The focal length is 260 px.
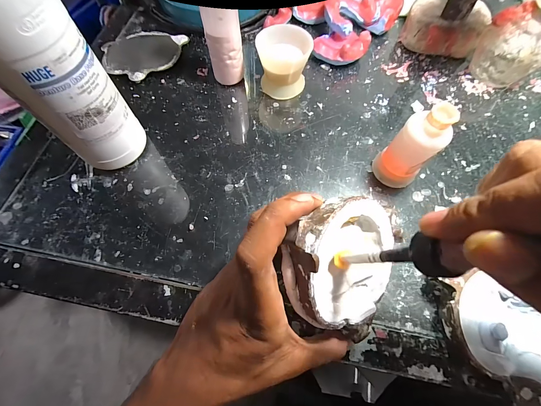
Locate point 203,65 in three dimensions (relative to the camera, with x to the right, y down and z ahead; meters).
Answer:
(-0.087, -0.178, 0.336)

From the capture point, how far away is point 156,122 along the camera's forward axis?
0.298 m

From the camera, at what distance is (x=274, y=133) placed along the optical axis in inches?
11.64

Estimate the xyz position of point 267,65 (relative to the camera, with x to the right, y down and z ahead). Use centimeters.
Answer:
(-0.4, -15.5, 29.1)

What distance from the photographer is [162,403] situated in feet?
0.581

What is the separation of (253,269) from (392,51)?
0.375 m

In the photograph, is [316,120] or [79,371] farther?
[79,371]

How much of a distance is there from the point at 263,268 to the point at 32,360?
47.95 inches

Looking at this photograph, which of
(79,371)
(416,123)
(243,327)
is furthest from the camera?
(79,371)

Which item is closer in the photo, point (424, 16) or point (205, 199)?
point (205, 199)

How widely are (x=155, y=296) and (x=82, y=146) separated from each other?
15.0 cm

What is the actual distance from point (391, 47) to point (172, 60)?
0.971 feet

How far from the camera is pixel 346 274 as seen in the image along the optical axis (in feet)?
0.578

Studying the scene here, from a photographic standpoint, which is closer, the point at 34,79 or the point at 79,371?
the point at 34,79

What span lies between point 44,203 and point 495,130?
1.620 ft

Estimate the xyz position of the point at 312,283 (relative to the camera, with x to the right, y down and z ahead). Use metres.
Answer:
(0.025, 0.049, 0.156)

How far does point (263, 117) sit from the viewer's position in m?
0.305

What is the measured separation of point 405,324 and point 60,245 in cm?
31.6

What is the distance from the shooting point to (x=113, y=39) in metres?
0.357

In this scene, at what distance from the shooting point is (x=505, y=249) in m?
0.078

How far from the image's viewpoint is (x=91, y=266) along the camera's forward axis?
0.232 m

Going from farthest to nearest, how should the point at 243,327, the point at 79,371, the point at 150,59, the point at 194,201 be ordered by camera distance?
the point at 79,371 > the point at 150,59 > the point at 194,201 > the point at 243,327

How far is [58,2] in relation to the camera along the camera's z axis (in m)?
0.163
